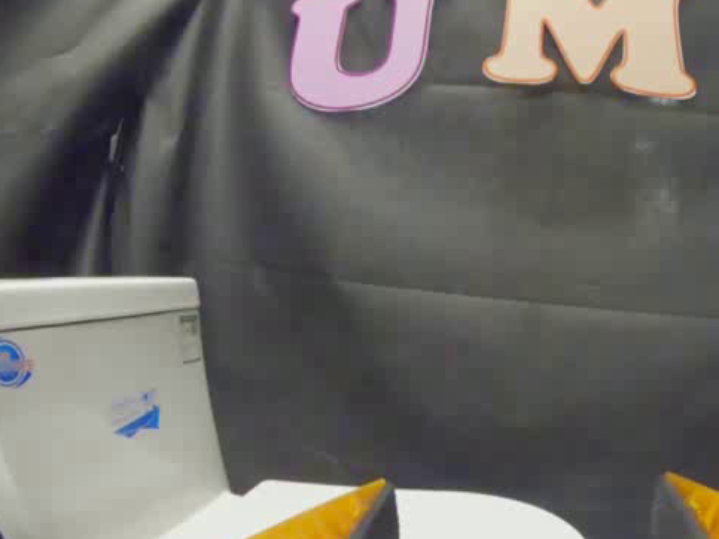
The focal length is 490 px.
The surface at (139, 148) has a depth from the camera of eighty-four centimetres.
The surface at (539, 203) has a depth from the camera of seventy centimetres.
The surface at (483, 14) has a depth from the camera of seventy-four centimetres.
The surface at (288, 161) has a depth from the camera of eighty-six centimetres.
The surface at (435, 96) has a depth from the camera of seventy-eight centimetres.
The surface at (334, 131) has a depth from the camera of eighty-four centimetres.
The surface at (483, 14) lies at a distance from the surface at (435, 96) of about twenty centimetres.
